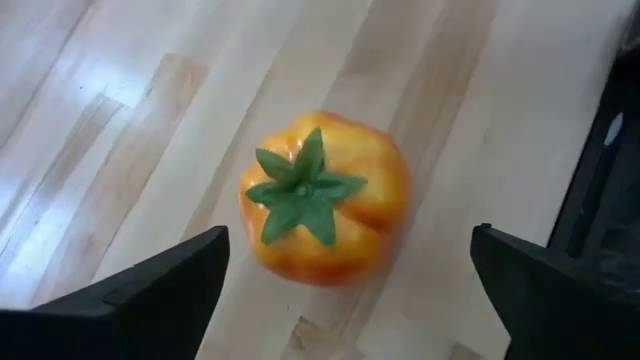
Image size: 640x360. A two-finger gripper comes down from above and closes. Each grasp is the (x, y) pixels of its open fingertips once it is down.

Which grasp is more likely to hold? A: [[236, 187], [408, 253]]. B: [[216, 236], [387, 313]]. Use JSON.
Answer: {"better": "A", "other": "slips"}

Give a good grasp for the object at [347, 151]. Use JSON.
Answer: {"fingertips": [[263, 276], [383, 128]]}

